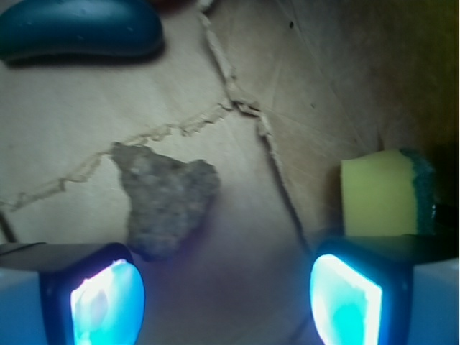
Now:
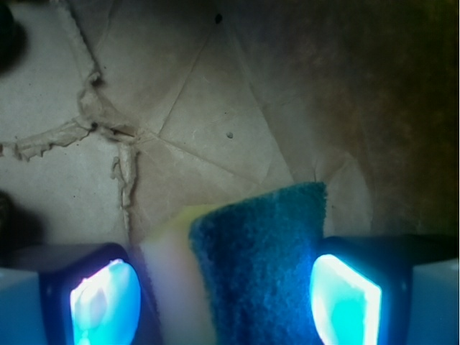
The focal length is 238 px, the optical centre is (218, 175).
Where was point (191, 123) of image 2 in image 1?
[288, 100]
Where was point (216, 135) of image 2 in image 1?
[305, 106]
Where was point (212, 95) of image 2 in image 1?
[297, 79]
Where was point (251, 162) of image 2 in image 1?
[328, 122]
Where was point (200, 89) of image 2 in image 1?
[289, 76]
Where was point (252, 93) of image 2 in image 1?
[321, 74]
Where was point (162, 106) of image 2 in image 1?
[269, 89]
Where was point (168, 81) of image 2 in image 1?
[270, 72]
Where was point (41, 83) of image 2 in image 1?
[191, 80]
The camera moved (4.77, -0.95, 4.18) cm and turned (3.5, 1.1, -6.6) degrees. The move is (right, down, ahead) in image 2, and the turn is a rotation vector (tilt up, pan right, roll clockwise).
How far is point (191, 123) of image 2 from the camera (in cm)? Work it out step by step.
Match in image 1: (288, 100)
Lens distortion: small
Corrected for the turn = (288, 100) rotated by (-3.5, -1.1, 6.6) degrees = (289, 124)
Shift in x = 289 - 191 = 98 px
Pixels from centre = 289 - 218 = 71 px
Depth = (focal length * move right - pixels from centre * move ahead) / shift = (238 * 4.77 - 71 * 4.18) / 98 = (1135.26 - 296.78) / 98 = 838.48 / 98 = 8.6 cm
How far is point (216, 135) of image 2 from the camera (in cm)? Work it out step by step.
Match in image 1: (305, 106)
Lens distortion: small
Corrected for the turn = (305, 106) rotated by (-3.5, -1.1, 6.6) degrees = (305, 132)
Shift in x = 305 - 216 = 89 px
Pixels from centre = 305 - 218 = 87 px
Depth = (focal length * move right - pixels from centre * move ahead) / shift = (238 * 4.77 - 87 * 4.18) / 89 = (1135.26 - 363.66) / 89 = 771.6 / 89 = 8.7 cm
